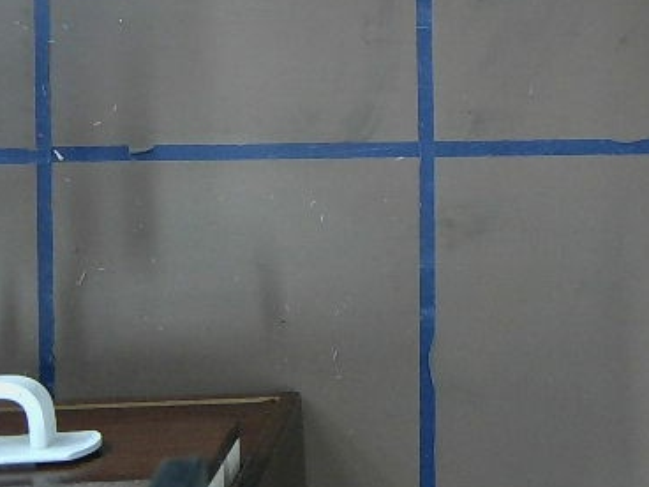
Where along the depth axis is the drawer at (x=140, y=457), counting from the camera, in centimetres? Around 43.8 centimetres
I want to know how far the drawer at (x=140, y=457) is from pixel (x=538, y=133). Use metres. Around 0.297 metres
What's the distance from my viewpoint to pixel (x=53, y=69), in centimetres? Around 52.9 centimetres
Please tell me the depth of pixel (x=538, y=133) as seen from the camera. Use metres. Around 0.503 metres
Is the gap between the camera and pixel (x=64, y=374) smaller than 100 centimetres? Yes
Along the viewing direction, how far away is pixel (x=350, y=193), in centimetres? Around 51.9 centimetres
